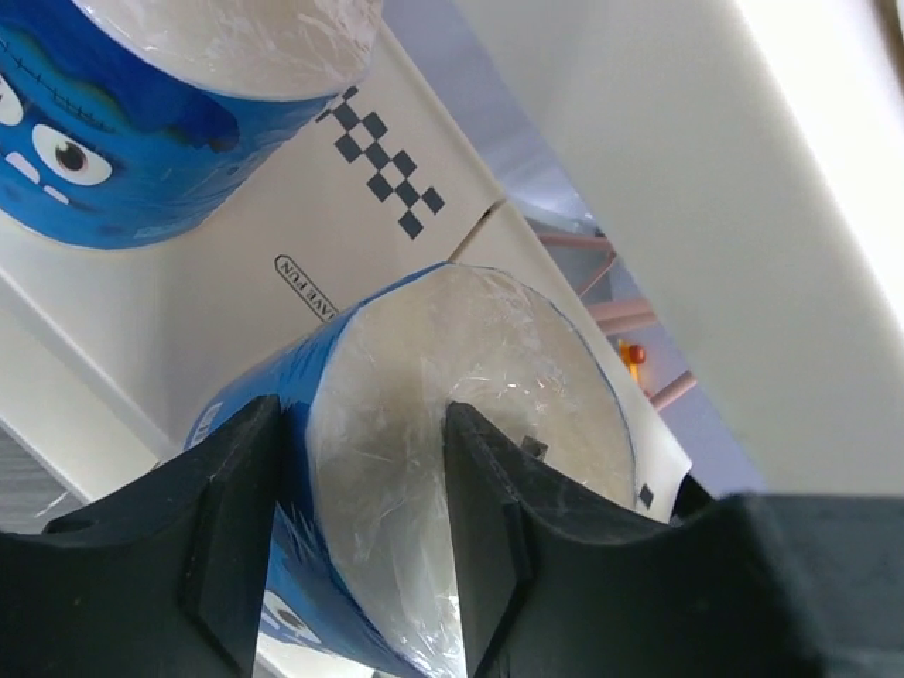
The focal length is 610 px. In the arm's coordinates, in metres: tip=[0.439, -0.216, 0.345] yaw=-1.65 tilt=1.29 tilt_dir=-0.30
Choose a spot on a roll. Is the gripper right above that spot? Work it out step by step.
Roll: pixel (459, 338)
Spot straight below the gripper: (357, 415)
Offset right in the image ≈ 0.016 m
Offset up in the image ≈ 0.017 m
Image right, in the arm's axes = (cos(yaw), sin(yaw)) = (cos(-1.65), sin(-1.65)) = (-0.079, -0.997)
Image up, in the arm's axes = (-sin(yaw), cos(yaw)) = (0.997, -0.079)
Move = offset right · image right + offset up · image up = 0.016 · (-0.079, -0.997) + 0.017 · (0.997, -0.079) = (0.016, -0.017) m
Target = tip + move = (0.439, -0.216) + (0.016, -0.017) = (0.455, -0.233) m
Length of the move = √(0.016² + (-0.017)²) = 0.023 m
Lined up (within 0.02 m)? 0.023 ≥ 0.02, so no
